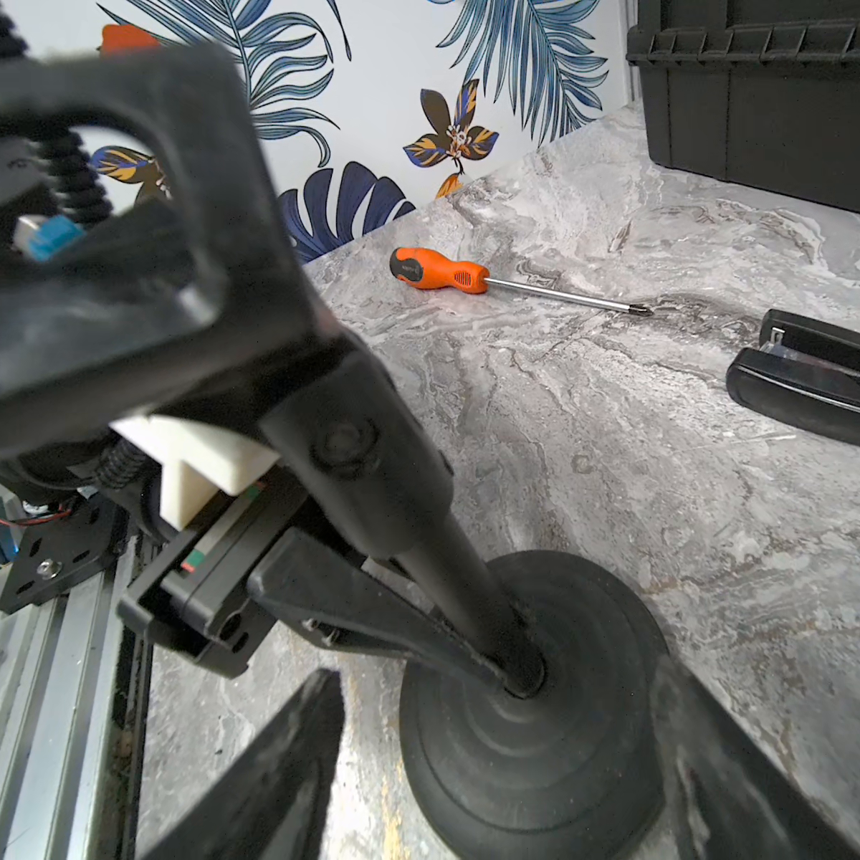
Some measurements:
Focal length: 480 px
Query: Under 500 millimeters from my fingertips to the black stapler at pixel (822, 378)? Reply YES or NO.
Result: YES
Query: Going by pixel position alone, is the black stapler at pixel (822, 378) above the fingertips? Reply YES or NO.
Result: YES
